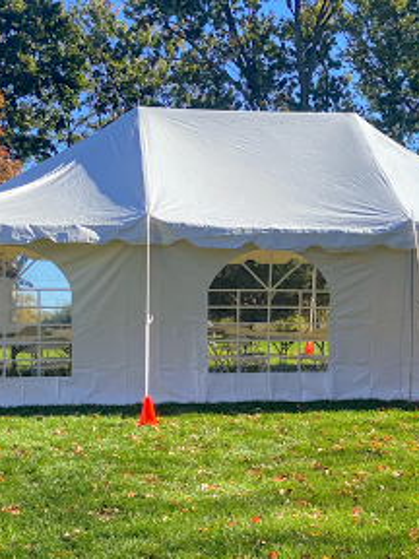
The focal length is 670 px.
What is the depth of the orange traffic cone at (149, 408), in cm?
667.6
